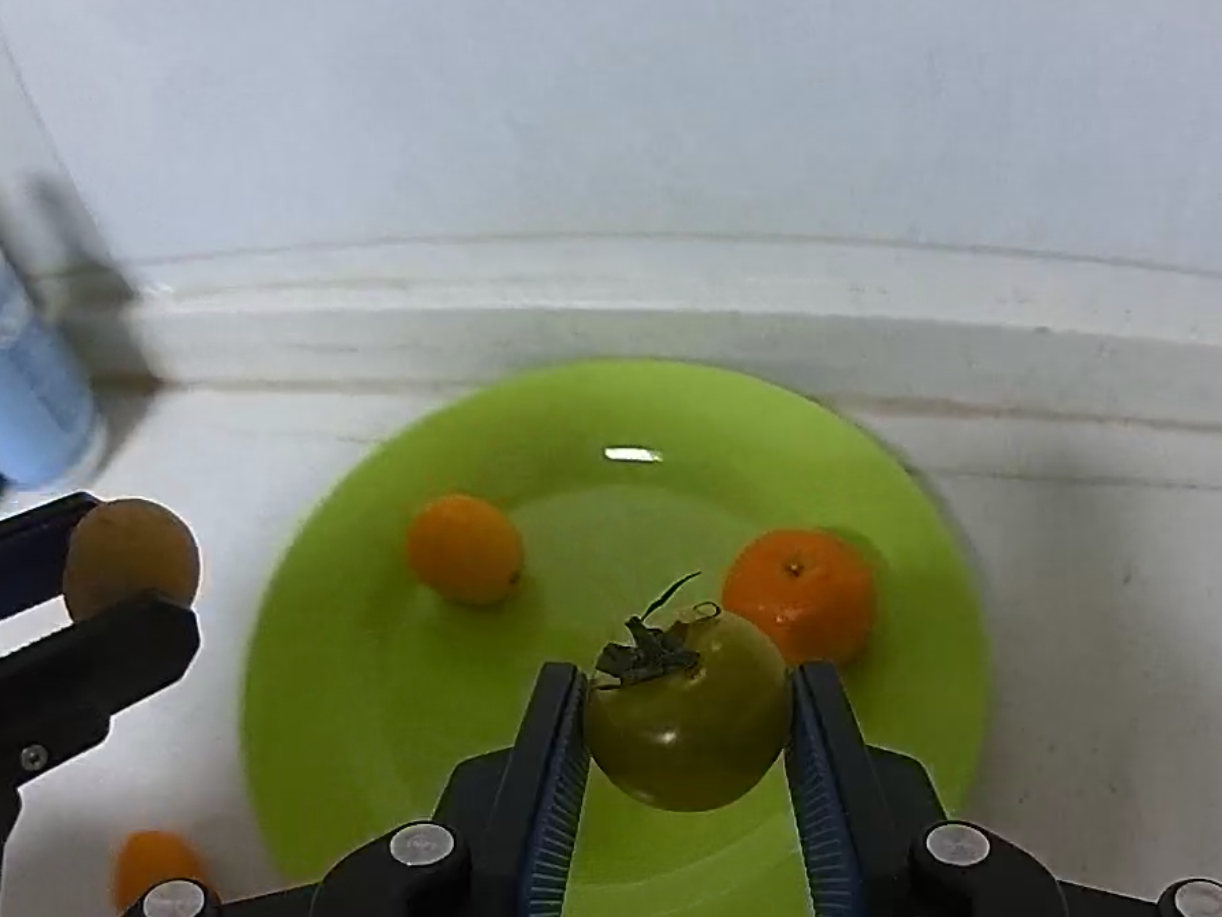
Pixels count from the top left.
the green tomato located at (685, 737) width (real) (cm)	3
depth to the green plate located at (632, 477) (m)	0.28
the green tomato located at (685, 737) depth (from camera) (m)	0.10
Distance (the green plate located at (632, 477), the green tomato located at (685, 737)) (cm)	18
